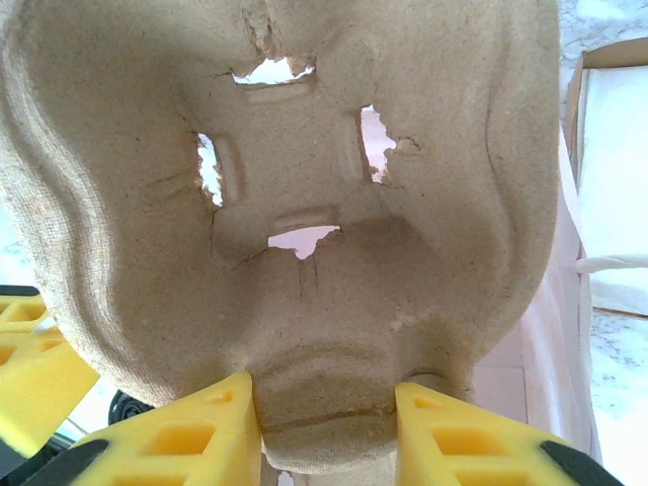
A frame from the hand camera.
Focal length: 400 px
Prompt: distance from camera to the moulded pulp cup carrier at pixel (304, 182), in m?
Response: approx. 0.105m

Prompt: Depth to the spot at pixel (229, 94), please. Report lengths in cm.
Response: approx. 9.2cm

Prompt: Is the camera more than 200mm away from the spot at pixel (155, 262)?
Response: no

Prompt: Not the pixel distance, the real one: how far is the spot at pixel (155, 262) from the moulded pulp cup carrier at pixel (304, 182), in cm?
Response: approx. 4.2cm

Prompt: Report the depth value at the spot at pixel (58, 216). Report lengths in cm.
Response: approx. 7.3cm

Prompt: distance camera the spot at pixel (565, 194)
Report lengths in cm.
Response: approx. 31.8cm

